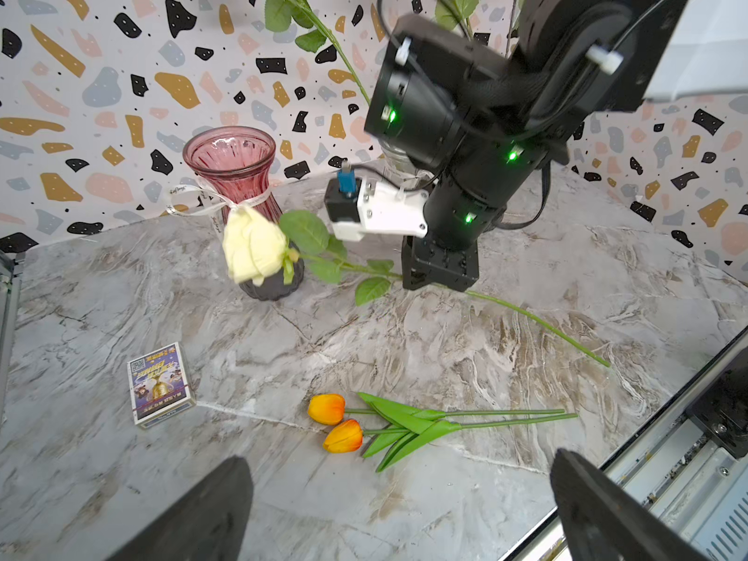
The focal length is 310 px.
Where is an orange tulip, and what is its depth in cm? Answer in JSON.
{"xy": [346, 437], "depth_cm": 35.7}
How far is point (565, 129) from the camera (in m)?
0.172
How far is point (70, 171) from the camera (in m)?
0.489
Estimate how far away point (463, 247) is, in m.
0.275
